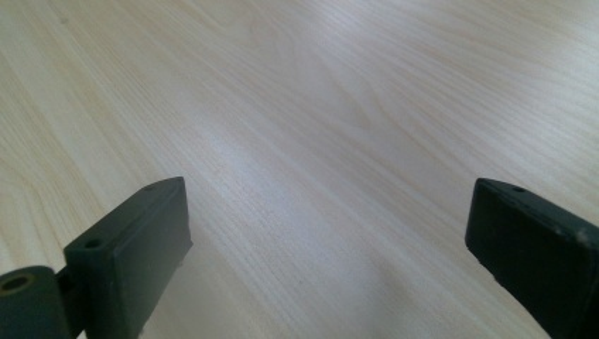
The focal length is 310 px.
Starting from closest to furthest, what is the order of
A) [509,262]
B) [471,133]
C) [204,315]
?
[509,262] → [204,315] → [471,133]

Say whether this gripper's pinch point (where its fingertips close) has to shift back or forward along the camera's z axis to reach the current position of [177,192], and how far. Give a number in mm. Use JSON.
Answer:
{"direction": "back", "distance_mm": 25}

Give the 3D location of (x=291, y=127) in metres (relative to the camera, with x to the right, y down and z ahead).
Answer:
(-0.004, -0.023, 0.172)

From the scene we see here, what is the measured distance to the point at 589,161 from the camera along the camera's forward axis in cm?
16.8

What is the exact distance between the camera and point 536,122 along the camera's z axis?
18.1 centimetres

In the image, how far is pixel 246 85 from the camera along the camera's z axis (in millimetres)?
186

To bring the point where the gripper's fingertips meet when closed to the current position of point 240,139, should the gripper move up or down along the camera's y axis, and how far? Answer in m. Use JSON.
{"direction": "up", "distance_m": 0.023}

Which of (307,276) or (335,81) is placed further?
(335,81)

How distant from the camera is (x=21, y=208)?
0.463 feet

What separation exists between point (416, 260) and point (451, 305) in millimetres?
22

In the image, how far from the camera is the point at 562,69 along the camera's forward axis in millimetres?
206

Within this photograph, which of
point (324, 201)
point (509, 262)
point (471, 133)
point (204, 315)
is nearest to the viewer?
point (509, 262)

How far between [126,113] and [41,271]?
0.137 metres

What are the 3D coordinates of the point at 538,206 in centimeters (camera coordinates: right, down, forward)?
(5.7, 0.9, 7.3)

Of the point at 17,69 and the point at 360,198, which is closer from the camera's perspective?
the point at 360,198

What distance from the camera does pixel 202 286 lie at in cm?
12.8

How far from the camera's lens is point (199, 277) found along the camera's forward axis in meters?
0.130

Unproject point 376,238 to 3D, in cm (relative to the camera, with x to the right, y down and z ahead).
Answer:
(3.6, 3.2, 14.2)

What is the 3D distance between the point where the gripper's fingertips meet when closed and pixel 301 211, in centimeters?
3.8

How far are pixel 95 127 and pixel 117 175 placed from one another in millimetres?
36

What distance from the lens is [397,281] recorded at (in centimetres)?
13.2

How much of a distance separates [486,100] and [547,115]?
1.42 inches

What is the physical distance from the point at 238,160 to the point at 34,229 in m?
0.095

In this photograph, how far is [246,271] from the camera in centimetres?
13.2

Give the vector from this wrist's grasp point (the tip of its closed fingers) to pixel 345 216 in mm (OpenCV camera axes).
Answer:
(13, 16, 34)

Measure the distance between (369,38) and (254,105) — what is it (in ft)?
0.322

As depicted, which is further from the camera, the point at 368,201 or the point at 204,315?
the point at 368,201
